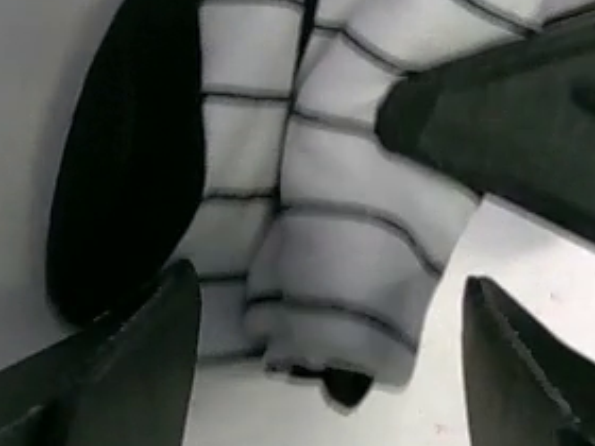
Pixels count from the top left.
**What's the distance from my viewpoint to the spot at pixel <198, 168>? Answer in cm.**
Estimated at 14.8 cm.

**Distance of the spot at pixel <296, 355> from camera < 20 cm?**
yes

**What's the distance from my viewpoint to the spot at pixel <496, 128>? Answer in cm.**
Estimated at 14.5 cm.

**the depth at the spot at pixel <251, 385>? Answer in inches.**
It's 7.2 in away.

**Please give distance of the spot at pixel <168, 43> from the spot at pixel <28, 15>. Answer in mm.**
About 23 mm apart.

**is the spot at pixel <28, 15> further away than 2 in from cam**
yes

